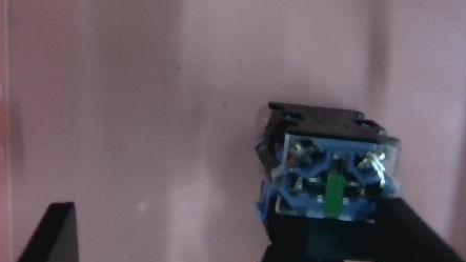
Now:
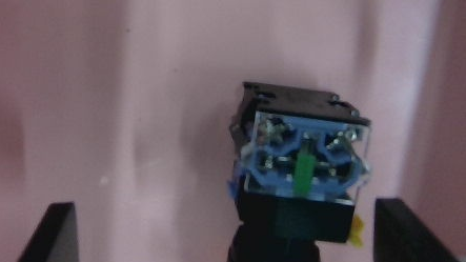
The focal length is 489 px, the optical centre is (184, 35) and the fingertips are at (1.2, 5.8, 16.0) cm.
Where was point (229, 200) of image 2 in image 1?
[258, 220]
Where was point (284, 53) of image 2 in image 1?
[309, 73]
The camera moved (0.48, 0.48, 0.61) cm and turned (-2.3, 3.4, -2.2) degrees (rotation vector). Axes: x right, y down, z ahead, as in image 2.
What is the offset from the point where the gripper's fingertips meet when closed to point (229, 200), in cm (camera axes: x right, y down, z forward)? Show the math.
Same point in image 1: (258, 220)
Lens distortion: small
Corrected for the turn = (258, 220) rotated by (2.3, -3.4, 2.2) degrees = (221, 199)
Disparity in x = 221 - 229 = -8 px, too small to triangulate
Depth by eye: about 17.1 cm
Right of the camera = (x - centre x) * depth / focal length = (229 - 184) * 17.1 / 489 = 1.6 cm
Down from the camera = (y - centre y) * depth / focal length = (200 - 35) * 17.1 / 489 = 5.8 cm
Offset = (right, down, depth) - fingertips = (1.6, 5.8, 17.1) - (1.2, 5.8, 16.0) = (0.4, 0.0, 1.1) cm
Is that point where the fingertips would close? maybe
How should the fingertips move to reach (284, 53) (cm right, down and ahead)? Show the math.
Same point in image 1: (309, 73)
Lens distortion: small
Corrected for the turn = (309, 73) rotated by (2.3, -3.4, 2.2) degrees = (277, 57)
Disparity in x = 277 - 284 = -7 px, too small to triangulate
Depth by eye: about 16.0 cm
Right of the camera = (x - centre x) * depth / focal length = (284 - 184) * 16.0 / 489 = 3.3 cm
Down from the camera = (y - centre y) * depth / focal length = (53 - 35) * 16.0 / 489 = 0.6 cm
Offset = (right, down, depth) - fingertips = (3.3, 0.6, 16.0) - (1.2, 5.8, 16.0) = (2.1, -5.2, 0.0) cm
Is that point where the fingertips would close? no
